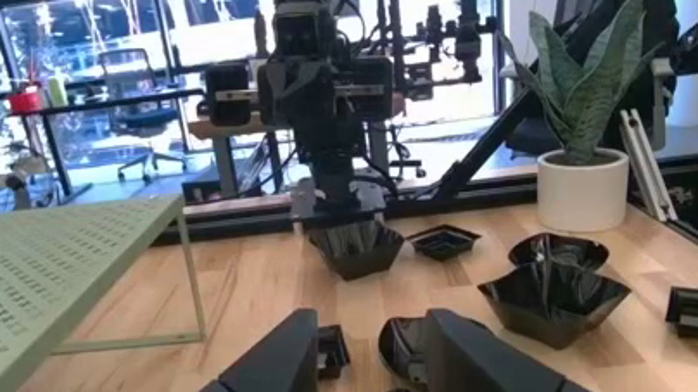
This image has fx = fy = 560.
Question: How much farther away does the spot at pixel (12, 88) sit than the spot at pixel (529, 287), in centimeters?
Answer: 342.4

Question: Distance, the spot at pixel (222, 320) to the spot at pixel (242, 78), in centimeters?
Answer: 24.6

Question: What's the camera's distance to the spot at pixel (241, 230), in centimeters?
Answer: 75.8

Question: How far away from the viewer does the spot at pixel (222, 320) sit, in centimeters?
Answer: 52.8

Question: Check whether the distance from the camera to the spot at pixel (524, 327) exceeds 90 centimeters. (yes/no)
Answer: no

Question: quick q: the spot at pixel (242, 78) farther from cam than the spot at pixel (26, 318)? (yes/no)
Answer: yes

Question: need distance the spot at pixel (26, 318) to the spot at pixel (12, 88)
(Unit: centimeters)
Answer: 431.8

